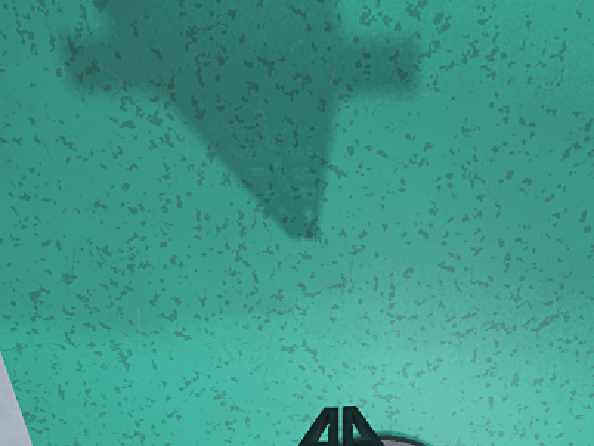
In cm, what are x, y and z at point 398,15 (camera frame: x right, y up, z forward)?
(4.0, 7.8, 15.3)

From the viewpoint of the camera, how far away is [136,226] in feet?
0.60

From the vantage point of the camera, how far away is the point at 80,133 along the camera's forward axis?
0.18m

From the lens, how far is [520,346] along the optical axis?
16.9cm

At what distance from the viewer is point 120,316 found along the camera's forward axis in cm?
19.4

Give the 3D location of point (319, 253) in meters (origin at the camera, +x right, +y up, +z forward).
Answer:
(0.012, -0.015, 0.174)

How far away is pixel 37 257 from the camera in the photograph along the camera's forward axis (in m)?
0.19

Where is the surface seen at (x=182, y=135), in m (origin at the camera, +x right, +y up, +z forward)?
(-0.046, 0.035, 0.173)

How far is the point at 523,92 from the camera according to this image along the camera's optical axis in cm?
15.1

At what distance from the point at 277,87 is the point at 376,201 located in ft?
0.20

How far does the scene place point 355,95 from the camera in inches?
6.30

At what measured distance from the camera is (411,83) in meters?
0.16

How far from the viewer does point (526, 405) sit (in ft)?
0.57

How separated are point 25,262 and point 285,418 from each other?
14.7 cm
